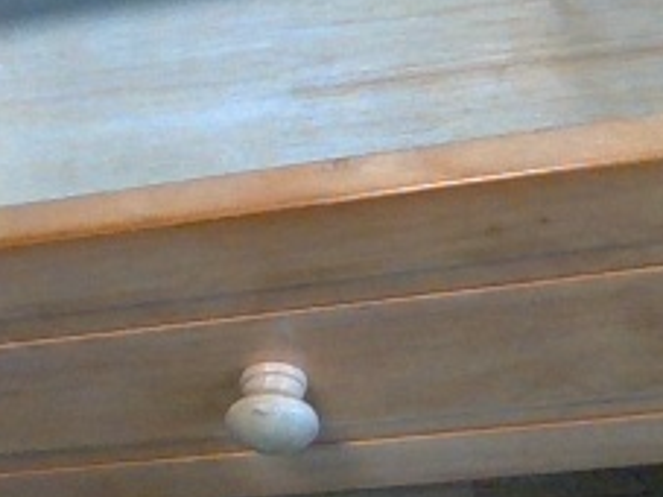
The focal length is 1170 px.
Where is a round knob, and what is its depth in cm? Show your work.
Pixel: (276, 422)
Edges: (273, 363), (273, 451)
Size in pixels = 451 − 363 = 88 px
True size ≈ 2.3 cm
Depth = focal length × true size ÷ size in pixels = 1170 × 2.3 ÷ 88 = 30.6 cm
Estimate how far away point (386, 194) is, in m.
0.261
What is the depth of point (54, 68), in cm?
49.7
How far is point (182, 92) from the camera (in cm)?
46.5
